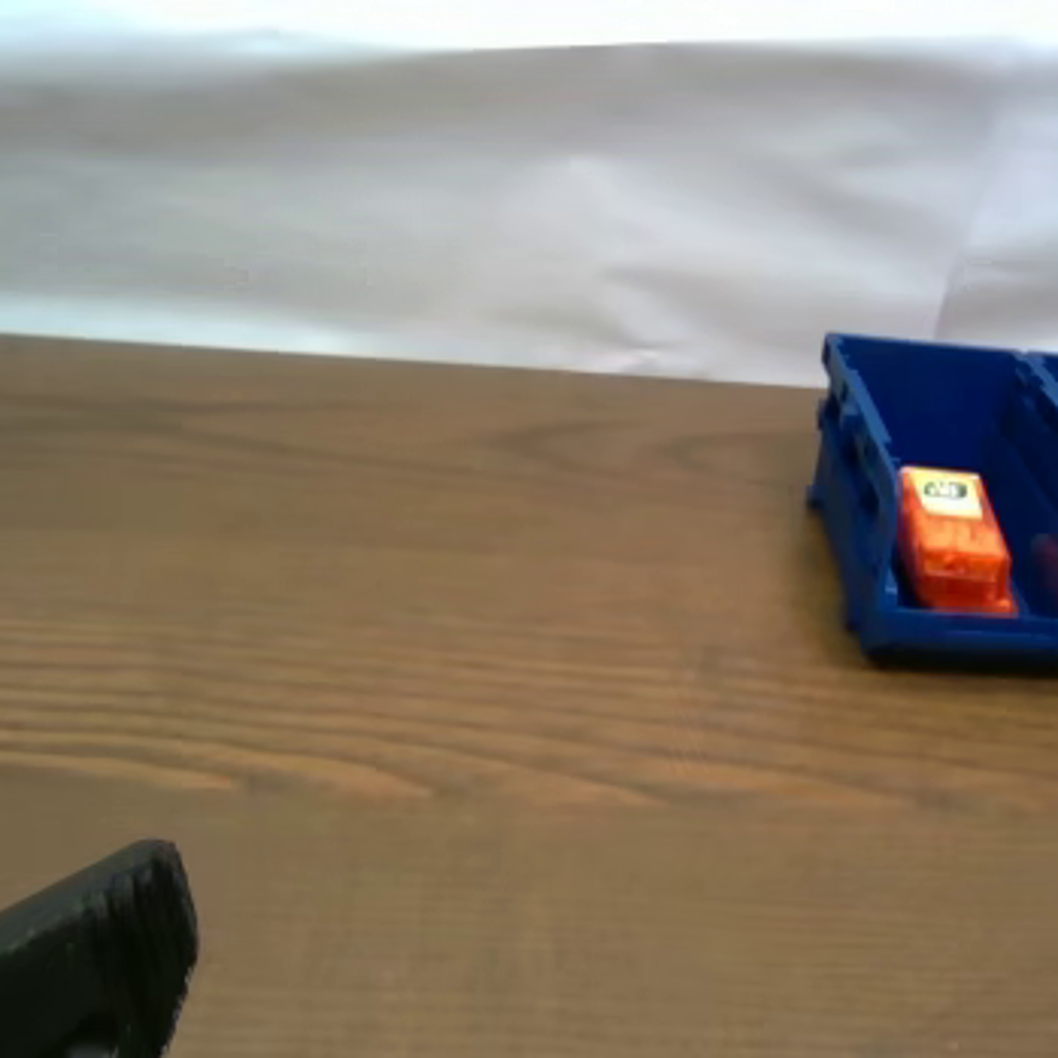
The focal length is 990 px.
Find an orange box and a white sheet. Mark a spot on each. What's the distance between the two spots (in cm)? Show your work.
Orange box: at (947, 535), depth ≈ 39.7 cm
White sheet: at (550, 183), depth ≈ 56.2 cm
Offset across the image ≈ 26.9 cm
Depth offset = 56.2 − 39.7 = 16.5 cm
Distance = √(offset across the image² + depth offset²) = √(26.9² + 16.5²) = 31.6 cm
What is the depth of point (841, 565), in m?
0.455
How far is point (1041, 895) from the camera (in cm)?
30.6
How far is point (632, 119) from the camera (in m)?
0.542
